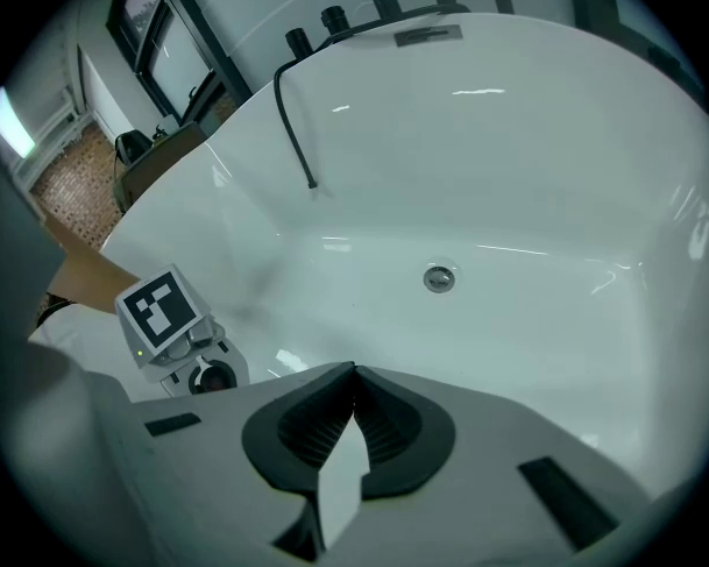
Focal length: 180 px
the point at [497, 190]-to-point at [259, 175] depth gap: 185 mm.
the point at [451, 355] z distance from camera: 291 mm.
the point at [486, 304] distance from lens: 297 mm.
the point at [345, 256] depth value: 497 mm.
the point at [266, 306] distance to camera: 519 mm.
lens-to-point at [269, 318] distance: 503 mm.
range the point at [269, 318] to the point at [266, 306]: 41 mm.
